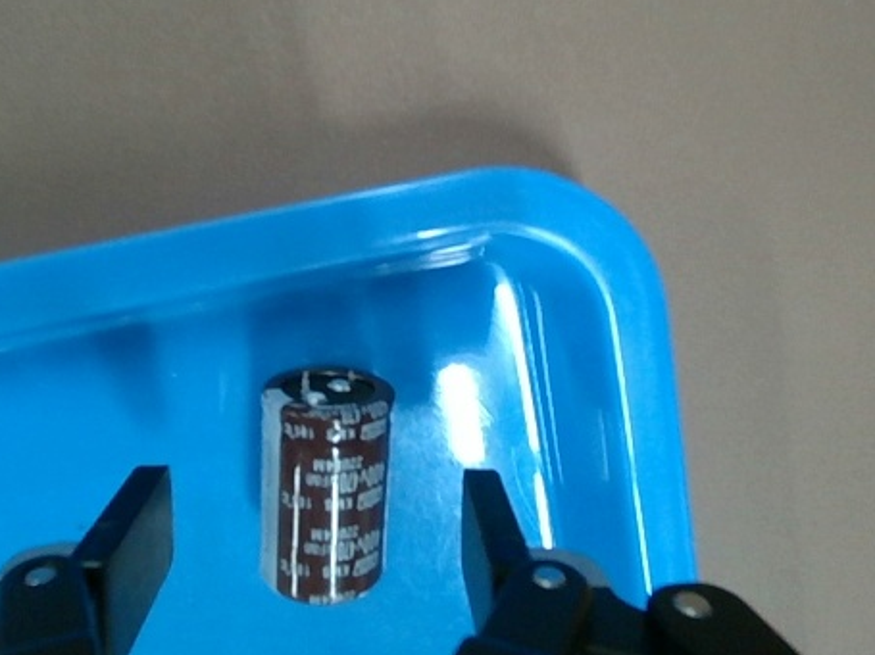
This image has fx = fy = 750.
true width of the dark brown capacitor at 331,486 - 0.027 metres
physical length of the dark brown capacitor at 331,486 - 0.053 metres
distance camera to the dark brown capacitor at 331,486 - 0.161 metres
